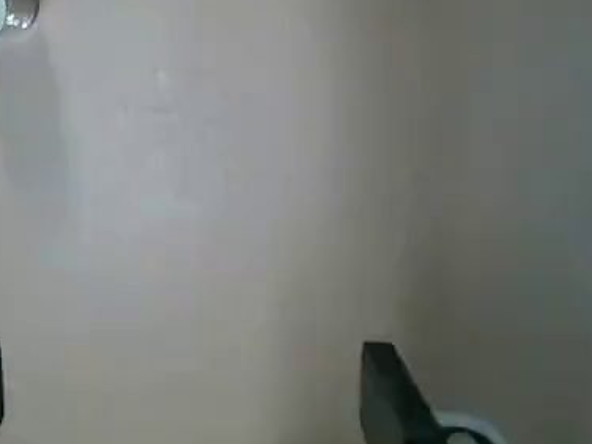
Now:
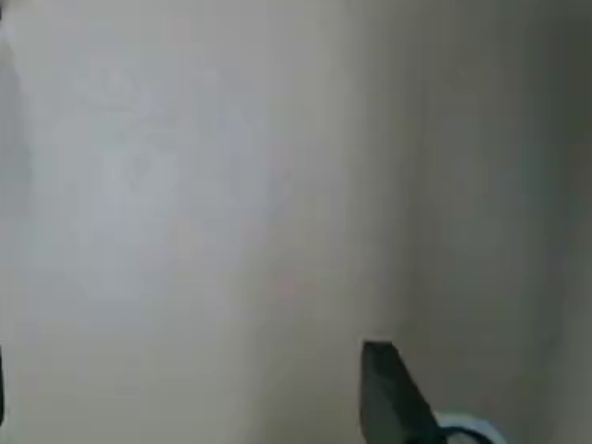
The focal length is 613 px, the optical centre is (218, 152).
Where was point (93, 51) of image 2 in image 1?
[137, 47]
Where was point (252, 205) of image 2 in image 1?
[303, 211]
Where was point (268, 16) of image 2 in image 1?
[327, 12]
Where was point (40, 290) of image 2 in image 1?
[76, 296]
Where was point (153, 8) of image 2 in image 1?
[203, 2]
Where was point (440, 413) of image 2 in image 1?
on the gripper
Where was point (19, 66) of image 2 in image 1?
[57, 63]
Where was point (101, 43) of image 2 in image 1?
[146, 38]
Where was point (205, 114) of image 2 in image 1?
[256, 115]
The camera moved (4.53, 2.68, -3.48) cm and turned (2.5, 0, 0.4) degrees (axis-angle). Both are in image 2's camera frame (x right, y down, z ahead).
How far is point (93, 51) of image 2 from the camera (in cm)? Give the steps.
In image 1: (137, 47)
Lens distortion: small
Without the rotation = (137, 47) rotated by (-2.5, 0, -0.4) degrees = (137, 75)
Disparity in x = 137 − 93 = 44 px
Pixels from centre = 137 − 218 = -81 px
Depth = (focal length × move right − pixels from centre × move ahead) ÷ disparity = (613 × 4.53 − (-81) × (-3.48)) ÷ 44 = (2776.89 − 281.88) ÷ 44 = 2495.01 ÷ 44 = 56.7 cm
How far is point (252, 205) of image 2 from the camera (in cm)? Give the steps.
In image 1: (303, 211)
Lens distortion: small
Without the rotation = (303, 211) rotated by (-2.5, 0, -0.4) degrees = (304, 238)
Disparity in x = 304 − 252 = 52 px
Pixels from centre = 304 − 218 = 86 px
Depth = (focal length × move right − pixels from centre × move ahead) ÷ disparity = (613 × 4.53 − 86 × (-3.48)) ÷ 52 = (2776.89 − (-299.28)) ÷ 52 = 3076.17 ÷ 52 = 59.2 cm
